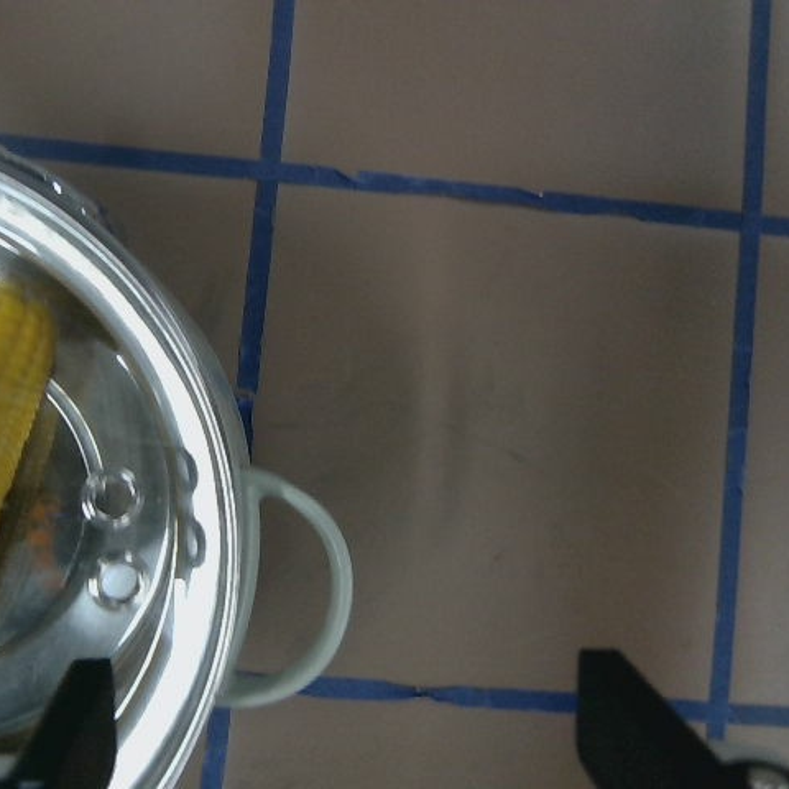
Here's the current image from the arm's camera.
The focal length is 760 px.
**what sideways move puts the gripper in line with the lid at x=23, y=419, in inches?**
Close to 4.1 inches to the left.

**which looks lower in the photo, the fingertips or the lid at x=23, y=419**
In the photo, the fingertips appear lower than the lid at x=23, y=419.

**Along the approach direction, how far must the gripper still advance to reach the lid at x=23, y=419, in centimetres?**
The lid at x=23, y=419: 11.4 centimetres.

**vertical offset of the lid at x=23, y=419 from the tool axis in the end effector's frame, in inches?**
You'd move 1.6 inches up.

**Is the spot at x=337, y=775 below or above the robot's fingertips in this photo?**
The spot at x=337, y=775 appears below the robot's fingertips in the photo.

